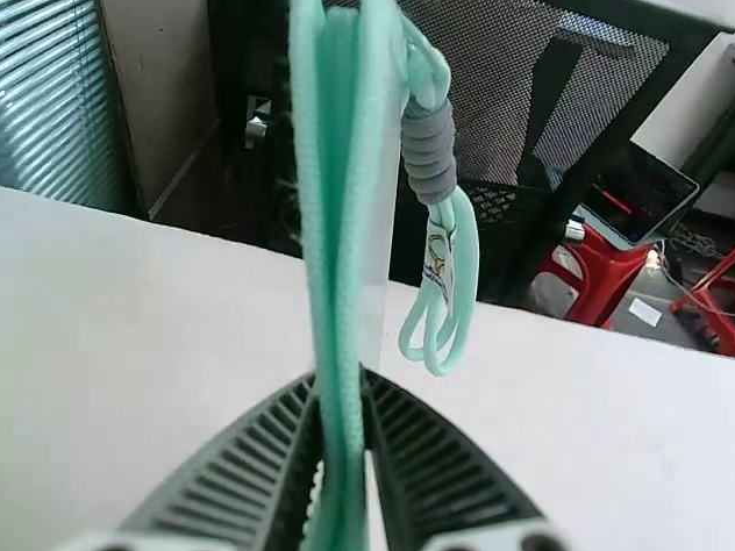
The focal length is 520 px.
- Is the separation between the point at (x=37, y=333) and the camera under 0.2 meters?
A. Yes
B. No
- B
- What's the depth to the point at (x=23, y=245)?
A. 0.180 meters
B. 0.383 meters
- B
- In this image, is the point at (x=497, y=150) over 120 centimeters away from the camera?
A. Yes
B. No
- B
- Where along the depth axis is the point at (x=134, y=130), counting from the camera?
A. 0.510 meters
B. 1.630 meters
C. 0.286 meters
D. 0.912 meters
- D
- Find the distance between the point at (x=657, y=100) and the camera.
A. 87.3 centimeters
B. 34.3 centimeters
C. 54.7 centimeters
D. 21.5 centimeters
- C
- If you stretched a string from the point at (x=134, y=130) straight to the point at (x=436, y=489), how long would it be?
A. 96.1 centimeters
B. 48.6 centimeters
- A
